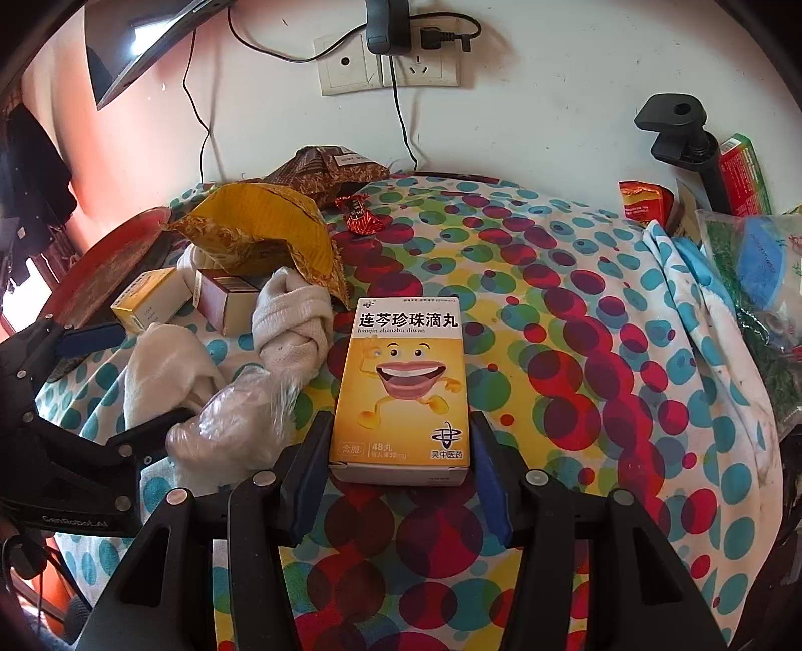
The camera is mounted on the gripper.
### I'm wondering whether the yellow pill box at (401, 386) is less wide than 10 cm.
yes

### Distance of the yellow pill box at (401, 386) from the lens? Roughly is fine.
~0.12 m

